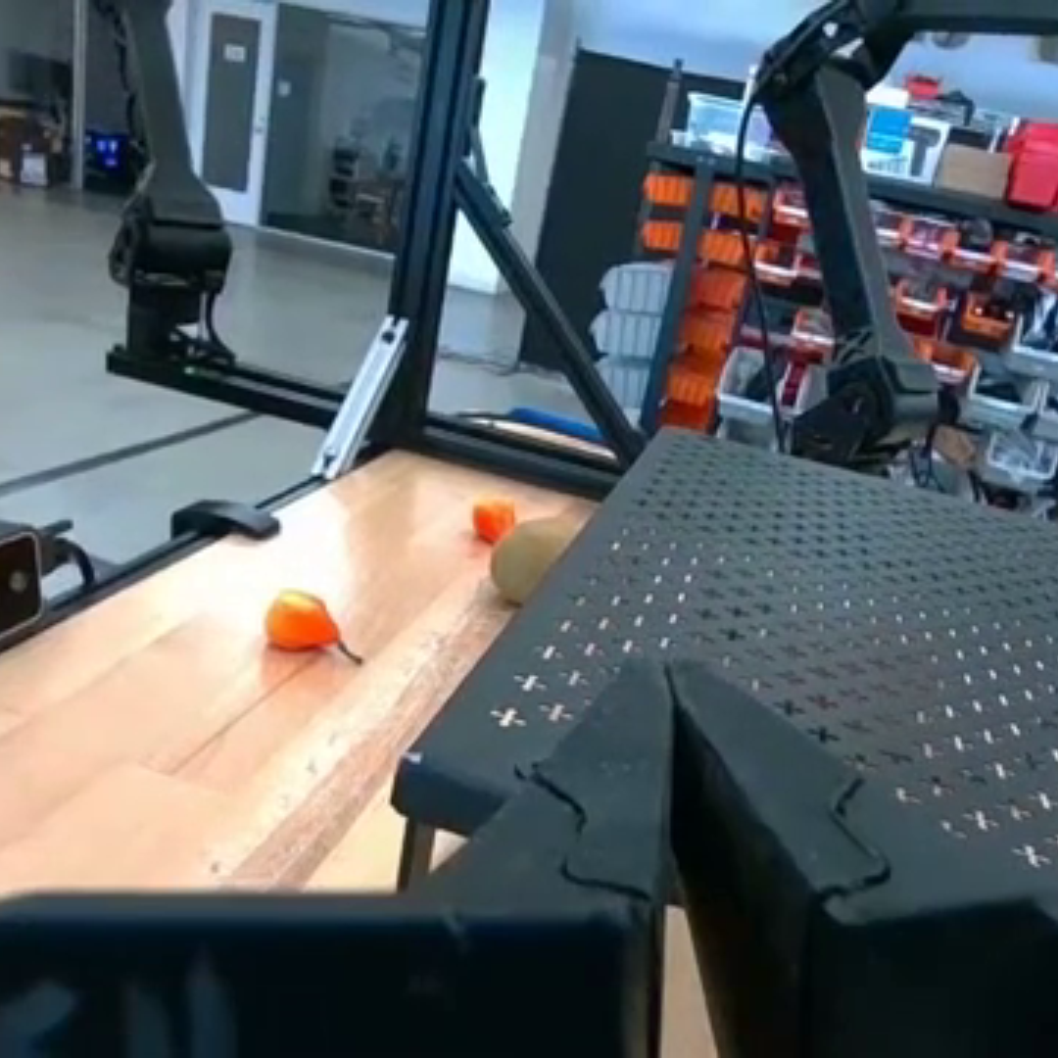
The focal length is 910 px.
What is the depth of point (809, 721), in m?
0.23
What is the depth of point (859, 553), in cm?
35.5
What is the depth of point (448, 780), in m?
0.18
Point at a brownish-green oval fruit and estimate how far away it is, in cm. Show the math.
Position in the image: (512, 556)
Edge pixels: (499, 589), (553, 519)
Apparent size = √((553 − 499)² + (589 − 519)²) = 88 px
Actual size ≈ 7.2 cm
Depth = focal length × actual size ÷ apparent size = 910 × 7.2 ÷ 88 = 74.5 cm
